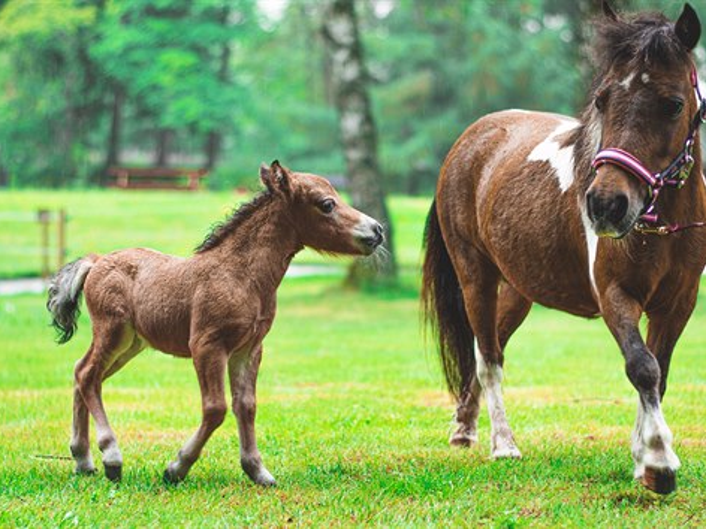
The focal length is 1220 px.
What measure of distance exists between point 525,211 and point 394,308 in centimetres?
1188

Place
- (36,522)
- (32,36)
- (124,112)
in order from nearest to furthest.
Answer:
(36,522) < (32,36) < (124,112)

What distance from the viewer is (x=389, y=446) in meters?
7.44

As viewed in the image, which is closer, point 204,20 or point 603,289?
point 603,289

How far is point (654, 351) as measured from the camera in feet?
20.6

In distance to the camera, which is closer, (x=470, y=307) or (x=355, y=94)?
(x=470, y=307)

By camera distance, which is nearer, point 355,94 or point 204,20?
point 355,94

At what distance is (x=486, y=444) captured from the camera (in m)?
7.69

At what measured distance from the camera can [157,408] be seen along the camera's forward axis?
30.1 ft

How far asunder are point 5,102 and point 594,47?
52594 mm

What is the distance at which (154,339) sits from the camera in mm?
6037

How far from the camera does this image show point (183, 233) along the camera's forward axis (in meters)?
31.1

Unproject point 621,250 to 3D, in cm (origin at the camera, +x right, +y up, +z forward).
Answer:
(128, 7, 584)

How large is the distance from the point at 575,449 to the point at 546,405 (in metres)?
2.03

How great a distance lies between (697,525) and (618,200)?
1.43 metres

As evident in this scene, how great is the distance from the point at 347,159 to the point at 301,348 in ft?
22.2

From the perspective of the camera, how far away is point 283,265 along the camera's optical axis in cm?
613

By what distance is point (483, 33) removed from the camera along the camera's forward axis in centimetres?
4838

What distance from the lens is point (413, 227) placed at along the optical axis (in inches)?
1319

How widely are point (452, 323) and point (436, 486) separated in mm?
2188

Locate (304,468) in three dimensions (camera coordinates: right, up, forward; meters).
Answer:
(-0.26, -1.11, 6.61)

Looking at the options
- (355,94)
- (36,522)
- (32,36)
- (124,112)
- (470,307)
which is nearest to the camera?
(36,522)

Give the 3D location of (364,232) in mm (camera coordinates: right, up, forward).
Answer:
(55, 157, 5965)
